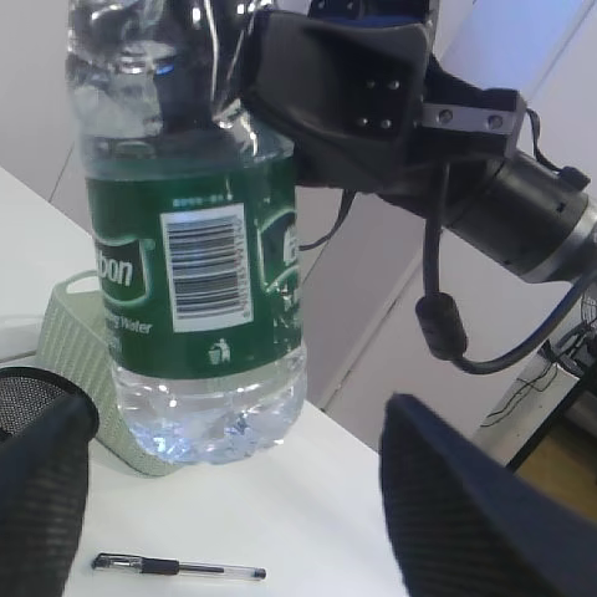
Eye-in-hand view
**The pen holder at (13,397) is staying where it is; to get the bottle at (193,261) there, must it go farther from the camera or closer to it? Return JSON.**
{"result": "farther"}

**Answer right or left: which side of the gripper is the bottle at (193,261) on in the image? Return JSON.**
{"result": "left"}

**Toward which side of the frame must the bottle at (193,261) be moved to get to the pen holder at (13,397)? Say left or right. Return JSON.**
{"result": "left"}

**Considering only the vertical axis of the image, is the pen holder at (13,397) down or up from the bottle at (193,261)? Return JSON.**
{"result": "down"}

